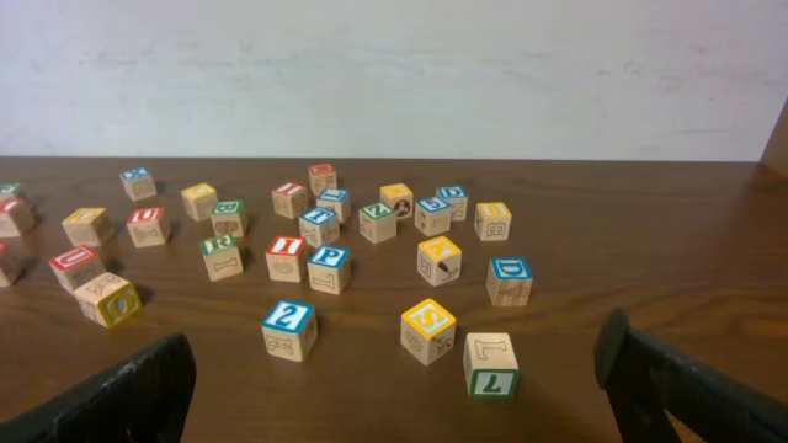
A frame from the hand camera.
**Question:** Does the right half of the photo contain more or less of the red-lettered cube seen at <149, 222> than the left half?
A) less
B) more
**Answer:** A)

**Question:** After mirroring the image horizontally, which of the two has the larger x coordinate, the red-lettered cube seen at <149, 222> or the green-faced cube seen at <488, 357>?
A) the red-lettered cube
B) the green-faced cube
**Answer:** A)

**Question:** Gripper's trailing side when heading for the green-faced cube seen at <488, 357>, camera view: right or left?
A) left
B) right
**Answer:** A)

